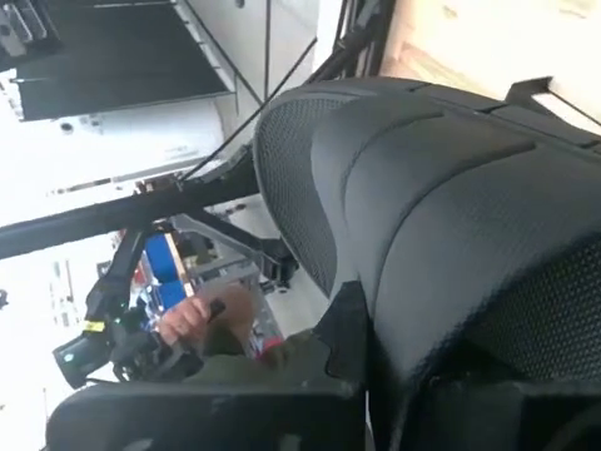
**Please tell me the depth of the slide seen at (495, 214) as seen from the camera. Measure in cm. A rough figure will do. Digits only.**
7

**Which of the spot at (422, 411) or the spot at (534, 97) is the shorter distance from the camera?**
spot at (422, 411)

**In this picture, how far from the camera is the spot at (198, 120)? Measure in cm. A rough figure will do. Digits only.**
427

**Is the spot at (428, 122) nearer the camera than the spot at (125, 217) is? (yes/no)**
Yes

**How far is the spot at (66, 178) from where the picture was taken? Measure in cm. A rough figure will do. Digits only.**
381

**Find the distance between the spot at (0, 406) and the camera. Measure in cm. A rough figure will do. Digits only.**
281

**Determine the distance from the slide seen at (495, 214) to the spot at (198, 120). Measure in cm. A rough figure will do. Digits only.**
446

